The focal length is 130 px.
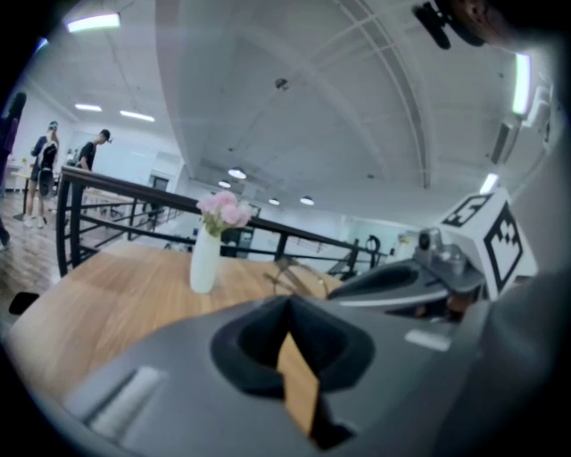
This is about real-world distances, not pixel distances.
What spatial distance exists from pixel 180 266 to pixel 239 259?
12.85 inches

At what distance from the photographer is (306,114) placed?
2.358 m

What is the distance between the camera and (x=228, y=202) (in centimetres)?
30.3

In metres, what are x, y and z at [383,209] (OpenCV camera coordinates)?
(3.630, -0.728, 4.428)

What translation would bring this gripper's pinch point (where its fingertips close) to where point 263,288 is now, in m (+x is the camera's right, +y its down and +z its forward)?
(-0.097, 0.175, 0.370)

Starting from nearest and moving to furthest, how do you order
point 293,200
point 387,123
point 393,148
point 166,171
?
point 387,123 < point 393,148 < point 166,171 < point 293,200

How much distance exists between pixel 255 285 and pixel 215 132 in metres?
4.226

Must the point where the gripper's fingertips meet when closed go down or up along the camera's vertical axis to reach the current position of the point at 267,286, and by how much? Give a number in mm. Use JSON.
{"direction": "down", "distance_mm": 176}

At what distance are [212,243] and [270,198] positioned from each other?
6248 millimetres

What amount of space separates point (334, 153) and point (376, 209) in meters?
2.782

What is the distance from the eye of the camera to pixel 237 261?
0.684 metres

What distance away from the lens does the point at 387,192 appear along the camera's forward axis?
397.6 cm

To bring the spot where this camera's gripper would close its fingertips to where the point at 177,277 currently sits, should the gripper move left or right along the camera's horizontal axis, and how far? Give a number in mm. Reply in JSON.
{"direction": "left", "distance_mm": 362}

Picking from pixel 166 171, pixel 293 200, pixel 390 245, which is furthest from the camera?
pixel 293 200

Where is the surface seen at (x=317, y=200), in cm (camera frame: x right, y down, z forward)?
(135.4, -127.1, 590.3)

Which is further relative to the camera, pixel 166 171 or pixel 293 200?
pixel 293 200

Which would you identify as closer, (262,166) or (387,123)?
(387,123)

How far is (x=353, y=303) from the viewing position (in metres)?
0.100

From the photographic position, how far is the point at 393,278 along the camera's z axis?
11.7 centimetres

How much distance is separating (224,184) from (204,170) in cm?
99.0

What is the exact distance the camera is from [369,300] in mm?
92

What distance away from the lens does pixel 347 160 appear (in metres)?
3.530

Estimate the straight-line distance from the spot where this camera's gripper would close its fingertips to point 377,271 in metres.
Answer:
0.100

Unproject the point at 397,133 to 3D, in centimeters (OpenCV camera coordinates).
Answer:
(244.0, -210.9, 209.1)

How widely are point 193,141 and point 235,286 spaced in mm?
3624

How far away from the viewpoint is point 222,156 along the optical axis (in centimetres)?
415.1

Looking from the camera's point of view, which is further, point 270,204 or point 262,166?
point 270,204
